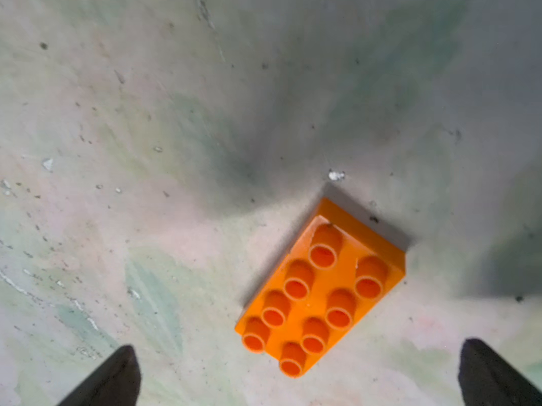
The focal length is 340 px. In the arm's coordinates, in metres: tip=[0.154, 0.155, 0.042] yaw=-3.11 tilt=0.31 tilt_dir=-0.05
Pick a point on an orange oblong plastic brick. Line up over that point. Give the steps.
Orange oblong plastic brick: pixel (340, 269)
Going straight down, the gripper lands at: (311, 297)
Gap right in the image ≈ 0.008 m
Gap up in the image ≈ 0.014 m
Image right, in the arm's axes = (cos(yaw), sin(yaw)) = (cos(-3.11), sin(-3.11)) = (-1.000, -0.032)
Image up, in the arm's axes = (-sin(yaw), cos(yaw)) = (0.032, -1.000)
Move = gap right · image right + gap up · image up = 0.008 · (-1.000, -0.032) + 0.014 · (0.032, -1.000) = (-0.008, -0.014) m
Goal = tip + move = (0.154, 0.155) + (-0.008, -0.014) = (0.146, 0.141) m
Distance to move = √((-0.008)² + (-0.014)²) = 0.016 m
Lined up before the move (within 0.02 m)? 0.016 < 0.02, so yes
